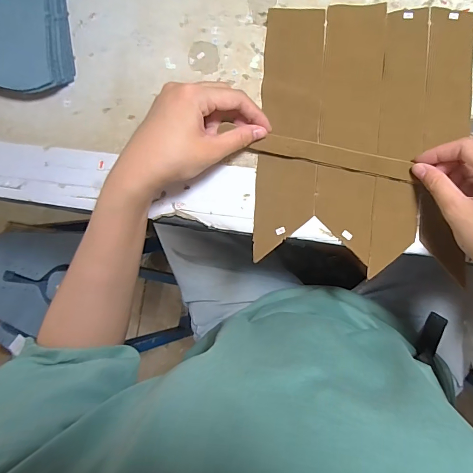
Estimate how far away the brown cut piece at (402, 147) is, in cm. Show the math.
Edge pixels: (409, 10), (390, 263)
True span ≈ 22.5 cm
Span in pixels = √((409 − 390)² + (263 − 10)²) = 254 px
Focal length ≈ 360 px
Distance = focal length × true span ÷ span in pixels = 360 × 22.5 ÷ 254 = 31.9 cm
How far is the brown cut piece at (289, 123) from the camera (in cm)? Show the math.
Edge pixels: (286, 7), (269, 252)
True span ≈ 22.6 cm
Span in pixels = √((286 − 269)² + (252 − 7)²) = 246 px
Distance = focal length × true span ÷ span in pixels = 360 × 22.6 ÷ 246 = 33.1 cm
